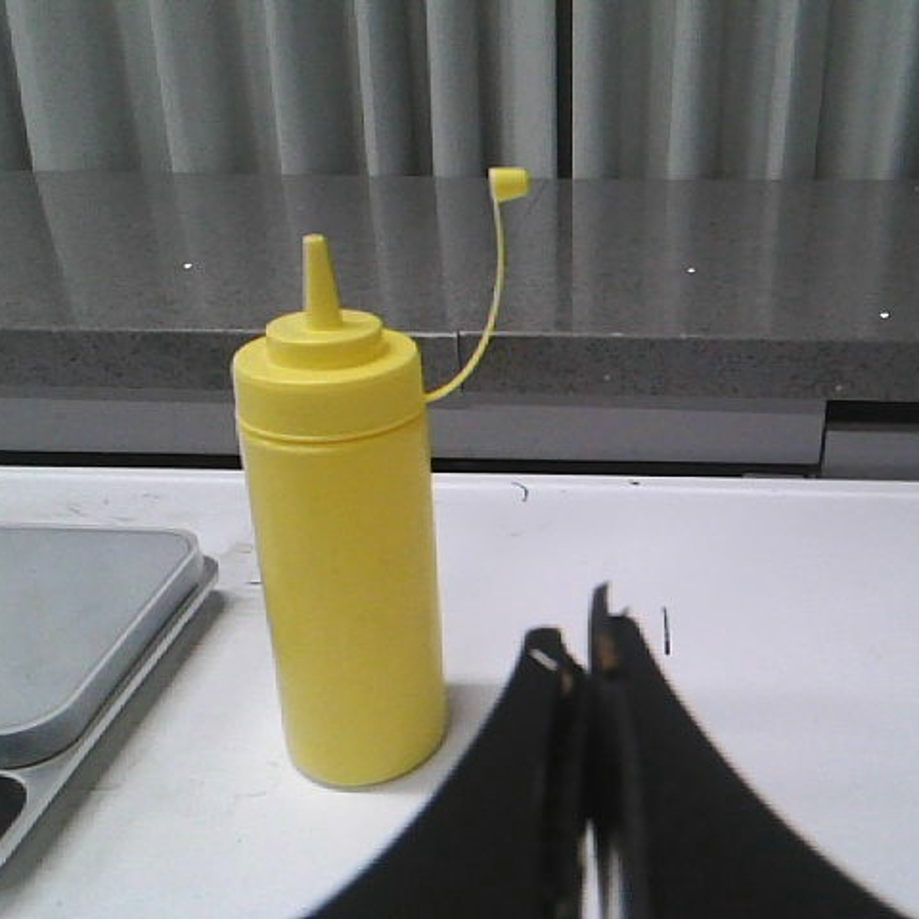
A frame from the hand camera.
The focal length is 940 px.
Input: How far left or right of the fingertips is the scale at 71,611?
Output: left by 213 mm
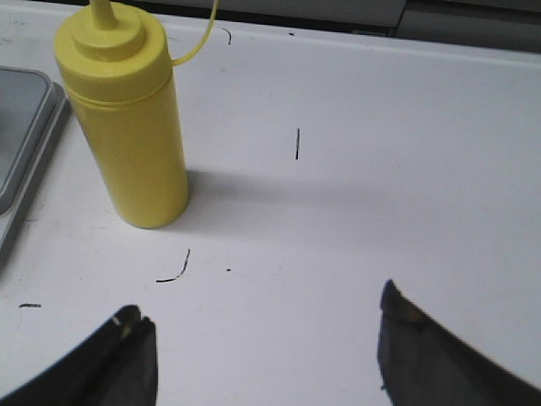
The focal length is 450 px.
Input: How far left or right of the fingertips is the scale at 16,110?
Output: left by 206 mm
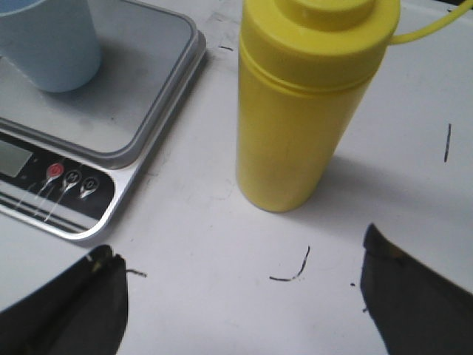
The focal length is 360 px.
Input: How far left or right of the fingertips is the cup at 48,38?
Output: left by 116 mm
